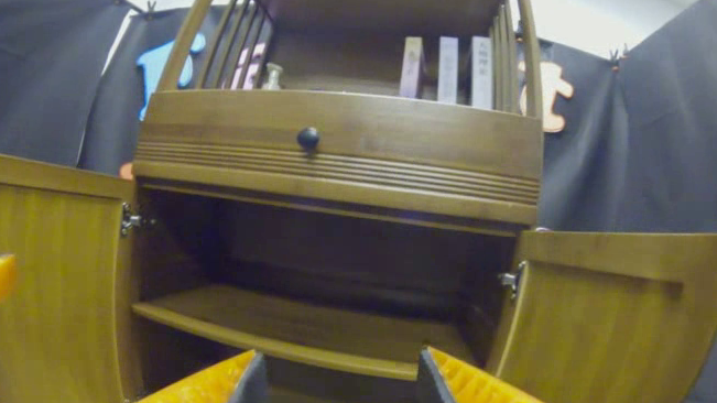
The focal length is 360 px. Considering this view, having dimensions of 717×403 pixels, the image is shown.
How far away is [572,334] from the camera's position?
254 millimetres

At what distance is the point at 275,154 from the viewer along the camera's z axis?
0.422 m

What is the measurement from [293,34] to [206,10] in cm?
38.6

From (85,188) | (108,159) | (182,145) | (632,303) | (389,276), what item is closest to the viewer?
(632,303)

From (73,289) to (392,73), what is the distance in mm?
854

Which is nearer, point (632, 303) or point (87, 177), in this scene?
point (632, 303)

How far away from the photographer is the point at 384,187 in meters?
0.400

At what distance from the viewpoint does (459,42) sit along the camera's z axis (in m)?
0.718

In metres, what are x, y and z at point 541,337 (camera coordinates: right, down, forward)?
(0.191, 0.156, 0.305)

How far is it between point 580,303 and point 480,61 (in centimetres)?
61.4

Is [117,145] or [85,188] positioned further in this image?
[117,145]

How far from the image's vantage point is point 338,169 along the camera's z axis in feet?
1.348

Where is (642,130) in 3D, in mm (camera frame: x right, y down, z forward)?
(903, -270, 835)

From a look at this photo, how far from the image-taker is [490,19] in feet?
2.356

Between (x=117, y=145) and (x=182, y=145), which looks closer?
(x=182, y=145)

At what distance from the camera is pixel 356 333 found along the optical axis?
0.523 meters

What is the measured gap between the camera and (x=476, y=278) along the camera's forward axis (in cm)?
58.5

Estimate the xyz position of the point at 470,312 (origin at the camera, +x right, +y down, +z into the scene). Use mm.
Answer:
(197, 215, 563)

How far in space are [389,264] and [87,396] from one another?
0.632m

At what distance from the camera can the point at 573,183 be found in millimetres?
976

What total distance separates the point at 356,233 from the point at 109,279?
1.584 ft

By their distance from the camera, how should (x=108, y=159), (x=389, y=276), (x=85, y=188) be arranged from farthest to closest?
(x=108, y=159)
(x=389, y=276)
(x=85, y=188)

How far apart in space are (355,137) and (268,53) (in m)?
0.651
